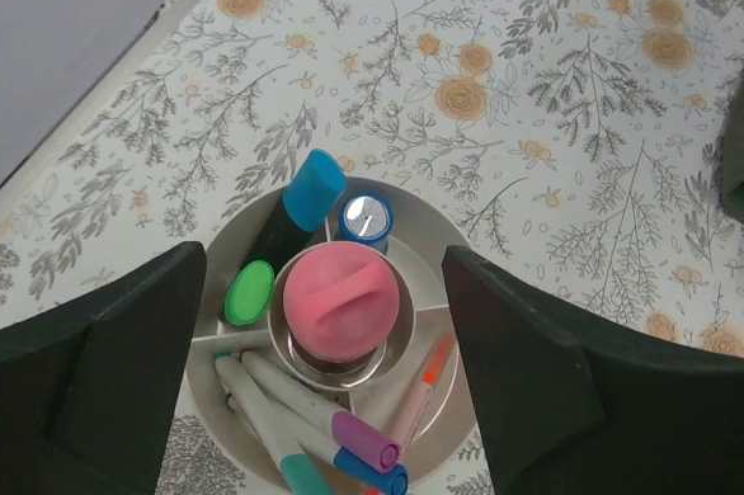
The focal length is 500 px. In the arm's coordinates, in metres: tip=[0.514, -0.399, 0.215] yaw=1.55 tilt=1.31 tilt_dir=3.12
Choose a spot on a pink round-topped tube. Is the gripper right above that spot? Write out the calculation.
Pink round-topped tube: pixel (334, 297)
Where the gripper would land: (323, 280)
Gap right in the image ≈ 0.003 m
Gap up in the image ≈ -0.006 m
Image right, in the arm's axes = (cos(yaw), sin(yaw)) = (cos(1.55), sin(1.55)) = (0.021, 1.000)
Image up, in the arm's axes = (-sin(yaw), cos(yaw)) = (-1.000, 0.021)
Move = gap right × image right + gap up × image up = 0.003 × (0.021, 1.000) + (-0.006) × (-1.000, 0.021) = (0.006, 0.003) m
Target = tip + move = (0.514, -0.399) + (0.006, 0.003) = (0.520, -0.396) m
Distance to move = √(0.006² + 0.003²) = 0.007 m
Lined up (within 0.02 m)? 0.007 < 0.02, so yes
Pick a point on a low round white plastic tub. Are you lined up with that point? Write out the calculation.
Low round white plastic tub: pixel (420, 235)
Where the gripper would land: (323, 280)
Gap right in the image ≈ 0.053 m
Gap up in the image ≈ 0.051 m
Image right, in the arm's axes = (cos(yaw), sin(yaw)) = (cos(1.55), sin(1.55)) = (0.021, 1.000)
Image up, in the arm's axes = (-sin(yaw), cos(yaw)) = (-1.000, 0.021)
Move = gap right × image right + gap up × image up = 0.053 × (0.021, 1.000) + 0.051 × (-1.000, 0.021) = (-0.050, 0.054) m
Target = tip + move = (0.514, -0.399) + (-0.050, 0.054) = (0.464, -0.345) m
Distance to move = √((-0.050)² + 0.054²) = 0.074 m
Lined up (within 0.02 m)? 0.074 ≥ 0.02, so no
